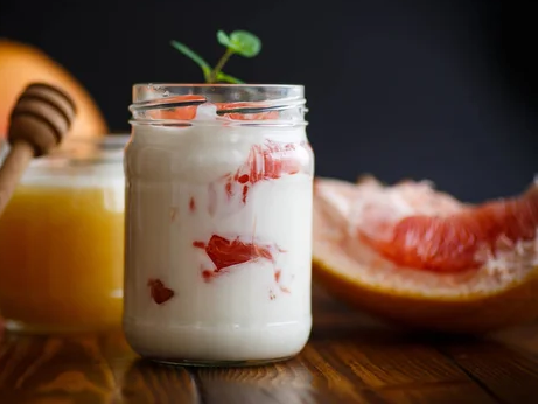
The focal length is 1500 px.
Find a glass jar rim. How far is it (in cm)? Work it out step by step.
Location: (219, 97)
Edge pixels: (133, 102), (306, 102)
Size in pixels = 306 − 133 = 173 px
Real size ≈ 6.8 cm
Depth = focal length × real size ÷ size in pixels = 1500 × 6.8 ÷ 173 = 59.0 cm
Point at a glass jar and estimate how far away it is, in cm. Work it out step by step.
Location: (217, 224)
Edge pixels: (217, 364), (219, 84)
Size in pixels = √((219 − 217)² + (364 − 84)²) = 280 px
Real size ≈ 10.9 cm
Depth = focal length × real size ÷ size in pixels = 1500 × 10.9 ÷ 280 = 58.4 cm
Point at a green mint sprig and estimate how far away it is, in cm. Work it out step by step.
Location: (232, 47)
Edge pixels: (193, 61), (260, 43)
Size in pixels = √((260 − 193)² + (61 − 43)²) = 69 px
Real size ≈ 2.8 cm
Depth = focal length × real size ÷ size in pixels = 1500 × 2.8 ÷ 69 = 60.9 cm
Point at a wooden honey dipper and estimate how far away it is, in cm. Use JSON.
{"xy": [27, 144], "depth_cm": 65.3}
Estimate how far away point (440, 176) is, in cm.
107.1
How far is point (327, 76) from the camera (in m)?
1.063
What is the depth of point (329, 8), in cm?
106.1
